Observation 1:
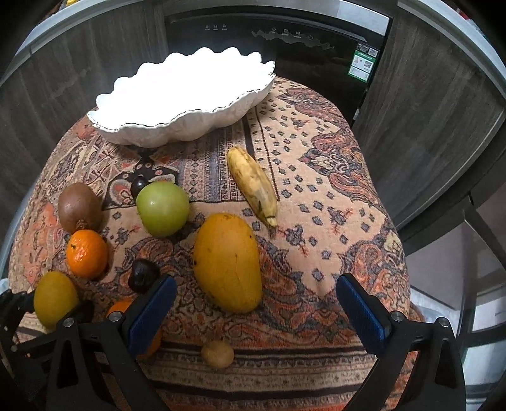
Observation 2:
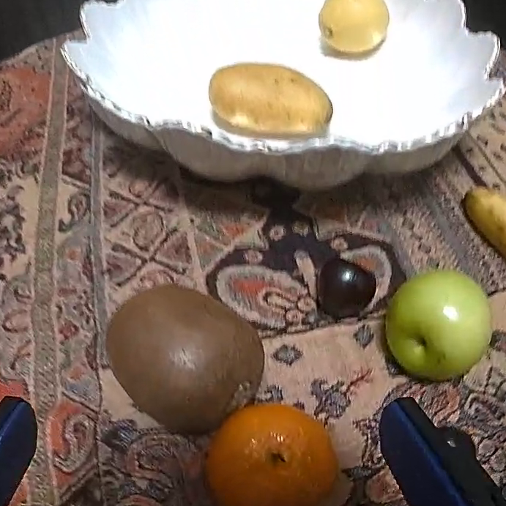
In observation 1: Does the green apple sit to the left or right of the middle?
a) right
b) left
b)
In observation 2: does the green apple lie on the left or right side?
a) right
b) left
a)
